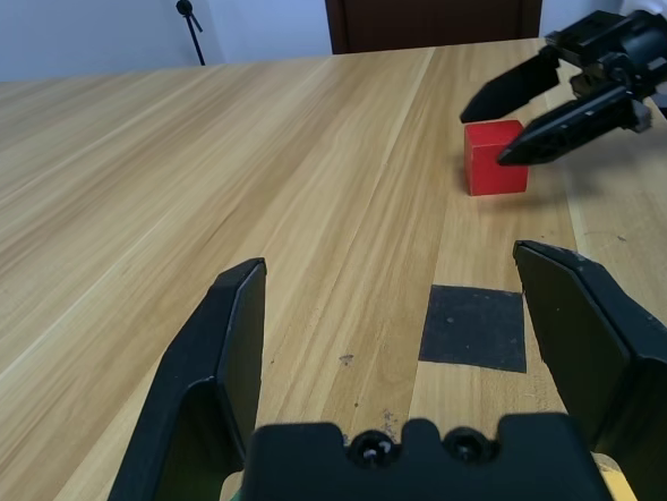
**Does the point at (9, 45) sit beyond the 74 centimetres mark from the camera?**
yes

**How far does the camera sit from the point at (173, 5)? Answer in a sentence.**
The point at (173, 5) is at a depth of 159.2 centimetres.

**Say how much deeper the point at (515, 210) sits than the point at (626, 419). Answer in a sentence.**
Measured from the camera, the point at (515, 210) sits behind the point at (626, 419) by 22.5 centimetres.

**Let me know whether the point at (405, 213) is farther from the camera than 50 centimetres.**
no

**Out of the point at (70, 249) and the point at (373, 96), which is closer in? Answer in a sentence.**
In the depth comparison of the point at (70, 249) and the point at (373, 96), the closer one is the point at (70, 249).

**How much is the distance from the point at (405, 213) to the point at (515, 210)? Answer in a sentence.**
The segment joining the point at (405, 213) and the point at (515, 210) has a length of 7.4 centimetres.

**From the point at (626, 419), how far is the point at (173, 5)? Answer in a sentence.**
From the point at (626, 419) to the point at (173, 5) it is 187.3 centimetres.

